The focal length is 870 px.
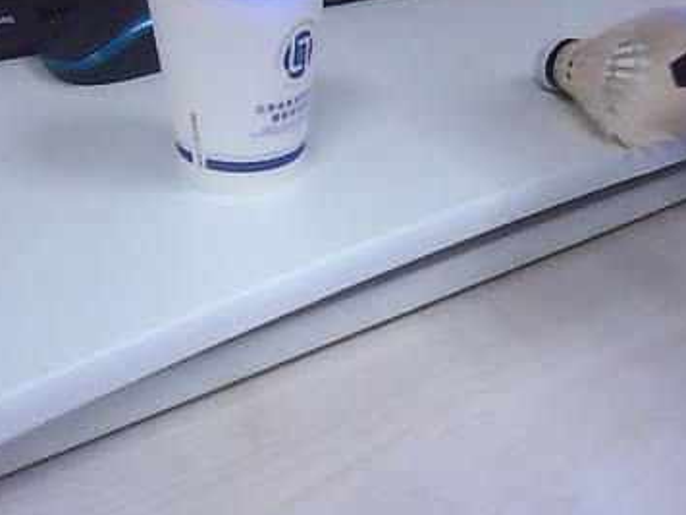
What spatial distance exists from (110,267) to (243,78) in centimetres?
8.6

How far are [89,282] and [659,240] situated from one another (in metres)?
0.271

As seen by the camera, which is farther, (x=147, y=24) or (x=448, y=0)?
(x=448, y=0)

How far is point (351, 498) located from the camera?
28.3 centimetres

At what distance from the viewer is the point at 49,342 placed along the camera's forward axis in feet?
0.879

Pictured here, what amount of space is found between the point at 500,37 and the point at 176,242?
265 millimetres

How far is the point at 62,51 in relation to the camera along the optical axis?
1.445 feet

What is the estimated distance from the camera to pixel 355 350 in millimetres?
349

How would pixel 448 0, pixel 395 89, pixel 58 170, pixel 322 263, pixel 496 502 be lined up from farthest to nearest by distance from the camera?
pixel 448 0 → pixel 395 89 → pixel 58 170 → pixel 322 263 → pixel 496 502

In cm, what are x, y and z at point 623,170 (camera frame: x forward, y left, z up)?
(40.0, -12.5, 3.8)

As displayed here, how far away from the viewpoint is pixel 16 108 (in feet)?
1.347

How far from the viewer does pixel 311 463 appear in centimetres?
29.6

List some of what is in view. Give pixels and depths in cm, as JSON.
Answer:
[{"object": "cup", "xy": [239, 56], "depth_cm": 32.1}, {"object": "blue mouse", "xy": [105, 41], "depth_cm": 44.2}]

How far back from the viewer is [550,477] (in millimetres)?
294

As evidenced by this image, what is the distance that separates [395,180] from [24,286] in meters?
0.154

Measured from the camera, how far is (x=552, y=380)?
337 millimetres

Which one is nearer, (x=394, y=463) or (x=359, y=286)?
(x=394, y=463)

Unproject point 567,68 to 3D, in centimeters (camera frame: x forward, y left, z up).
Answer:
(42.4, -10.5, 8.8)
